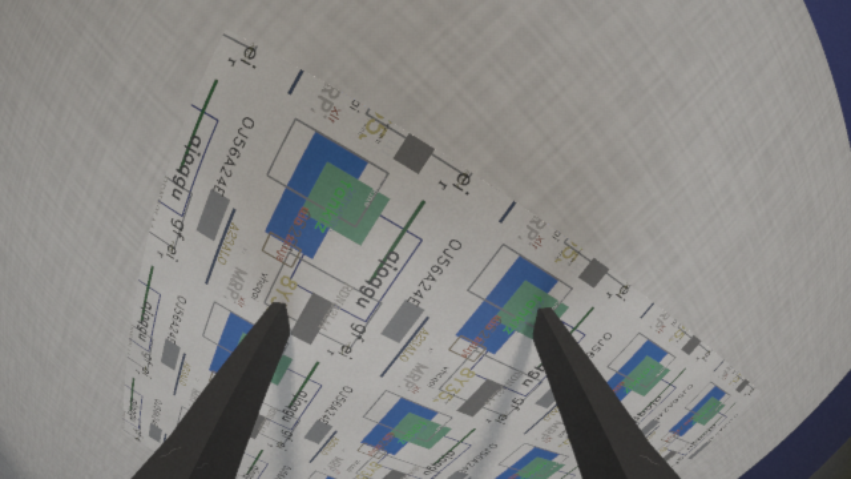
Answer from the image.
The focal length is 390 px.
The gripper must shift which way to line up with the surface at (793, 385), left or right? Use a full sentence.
The lateral correction needed for the surface at (793, 385) is to the right.
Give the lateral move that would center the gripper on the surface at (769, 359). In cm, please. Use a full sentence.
Centering the tool tip on the surface at (769, 359) calls for a sideways translation of 18.9cm to the right.
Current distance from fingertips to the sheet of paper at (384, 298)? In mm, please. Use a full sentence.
The sheet of paper at (384, 298) sits 11mm from the gripper's fingertips.
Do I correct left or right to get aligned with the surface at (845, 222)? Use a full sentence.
To reach the surface at (845, 222), the hand has to go right.
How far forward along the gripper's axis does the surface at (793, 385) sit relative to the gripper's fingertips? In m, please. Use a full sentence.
The approach-axis offset between the TCP and the surface at (793, 385) is 0.006m.
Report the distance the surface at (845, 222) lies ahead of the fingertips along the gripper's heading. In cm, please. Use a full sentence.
The forward distance from the fingertips along the approach axis to the surface at (845, 222) is 0.5cm.
